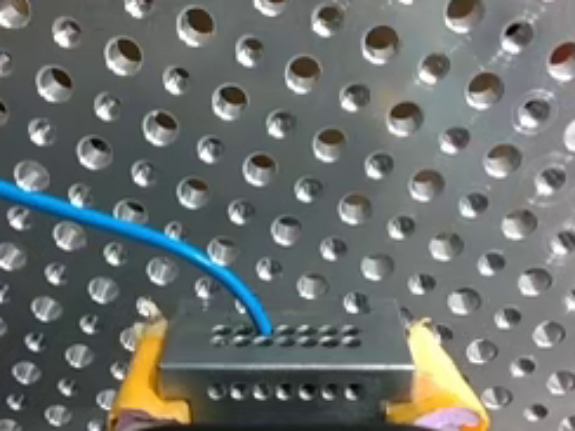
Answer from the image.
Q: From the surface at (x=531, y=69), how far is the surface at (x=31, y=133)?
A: 12.8 centimetres
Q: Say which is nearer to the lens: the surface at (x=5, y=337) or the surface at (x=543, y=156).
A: the surface at (x=543, y=156)
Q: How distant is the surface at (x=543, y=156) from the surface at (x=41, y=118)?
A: 13.1 centimetres
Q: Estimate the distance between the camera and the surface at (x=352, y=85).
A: 18.4 centimetres
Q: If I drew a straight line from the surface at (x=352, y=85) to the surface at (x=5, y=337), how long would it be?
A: 13.4 centimetres
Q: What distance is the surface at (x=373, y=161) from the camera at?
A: 19.3 centimetres
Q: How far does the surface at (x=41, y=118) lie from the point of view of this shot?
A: 18.7 centimetres
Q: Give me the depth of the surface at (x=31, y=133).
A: 18.9 centimetres
